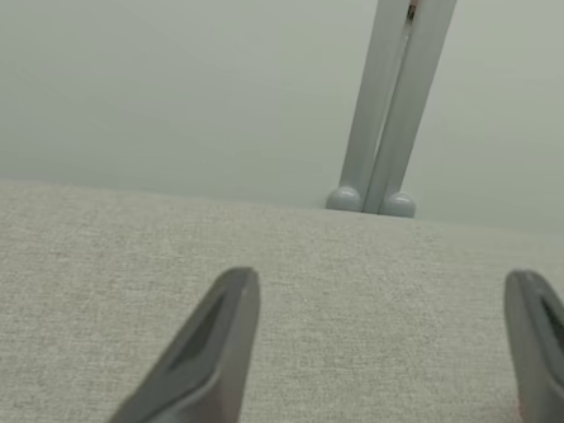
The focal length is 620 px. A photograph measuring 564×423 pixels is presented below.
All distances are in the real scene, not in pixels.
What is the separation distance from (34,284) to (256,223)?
0.425 feet

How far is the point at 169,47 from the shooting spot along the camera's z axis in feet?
2.086

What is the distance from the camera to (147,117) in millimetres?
670

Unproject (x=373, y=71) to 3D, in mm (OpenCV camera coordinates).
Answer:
(98, -148, 655)

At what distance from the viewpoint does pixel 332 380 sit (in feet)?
0.849

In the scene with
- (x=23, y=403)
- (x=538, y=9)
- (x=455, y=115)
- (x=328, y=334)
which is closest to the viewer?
(x=23, y=403)

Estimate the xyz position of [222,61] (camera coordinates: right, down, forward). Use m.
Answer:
(-0.057, -0.150, 0.644)

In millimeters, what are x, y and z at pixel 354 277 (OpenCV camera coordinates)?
(40, 36, 332)

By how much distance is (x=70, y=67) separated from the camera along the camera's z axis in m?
0.642

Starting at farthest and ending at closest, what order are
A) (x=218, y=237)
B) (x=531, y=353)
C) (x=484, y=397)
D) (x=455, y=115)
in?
1. (x=455, y=115)
2. (x=218, y=237)
3. (x=484, y=397)
4. (x=531, y=353)

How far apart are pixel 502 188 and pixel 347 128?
0.691 feet

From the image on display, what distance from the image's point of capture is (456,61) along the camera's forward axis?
0.652m

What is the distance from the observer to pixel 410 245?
14.93 inches

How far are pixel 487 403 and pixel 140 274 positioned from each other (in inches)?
6.89

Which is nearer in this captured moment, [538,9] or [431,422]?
[431,422]

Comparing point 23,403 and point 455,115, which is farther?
point 455,115

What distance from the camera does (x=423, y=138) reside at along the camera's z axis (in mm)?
697

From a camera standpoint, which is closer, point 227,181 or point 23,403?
point 23,403

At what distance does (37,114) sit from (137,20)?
14.4 cm

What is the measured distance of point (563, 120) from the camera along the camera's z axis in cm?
68.9

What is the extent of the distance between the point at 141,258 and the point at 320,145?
1.316ft

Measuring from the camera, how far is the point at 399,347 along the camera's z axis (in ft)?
0.930

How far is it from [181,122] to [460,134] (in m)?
0.308
